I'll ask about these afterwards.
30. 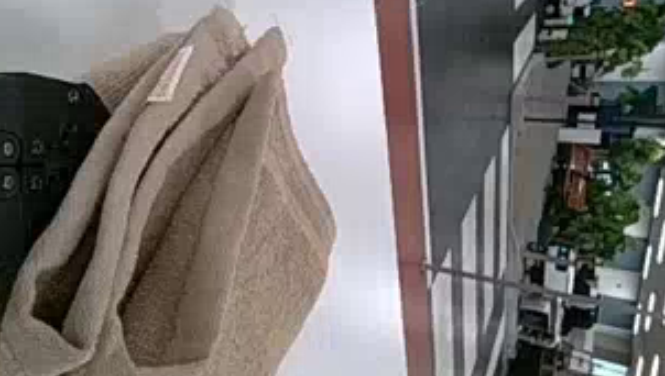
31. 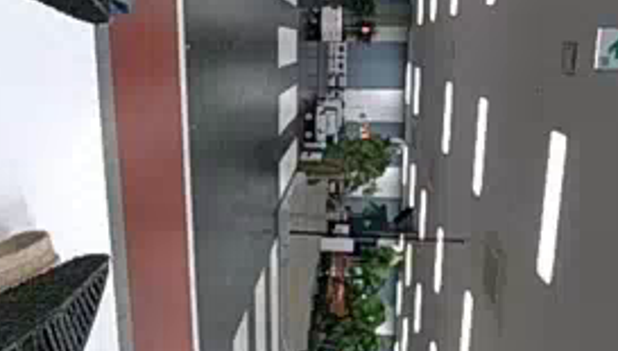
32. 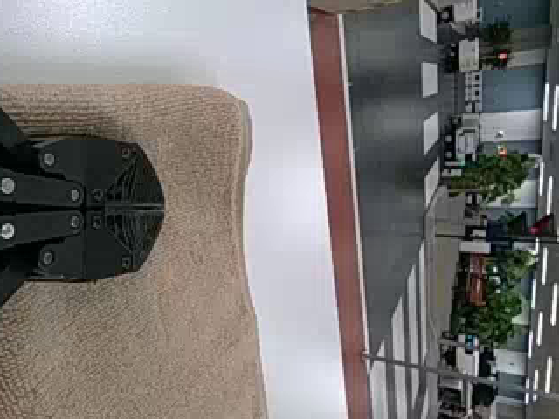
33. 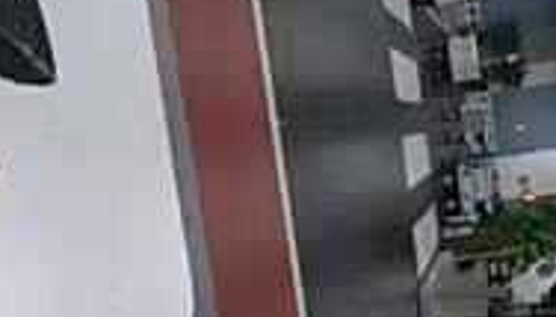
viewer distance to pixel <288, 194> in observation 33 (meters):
3.488
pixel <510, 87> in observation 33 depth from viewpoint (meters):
12.525
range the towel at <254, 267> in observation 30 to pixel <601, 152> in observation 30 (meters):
8.285
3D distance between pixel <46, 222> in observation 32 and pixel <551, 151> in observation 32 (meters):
8.805
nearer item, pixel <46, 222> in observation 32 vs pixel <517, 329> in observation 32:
pixel <46, 222> in observation 32
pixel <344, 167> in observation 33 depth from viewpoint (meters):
4.540
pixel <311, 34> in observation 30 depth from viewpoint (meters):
0.352
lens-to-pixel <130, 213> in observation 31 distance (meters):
2.600
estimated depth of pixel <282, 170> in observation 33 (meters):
3.437
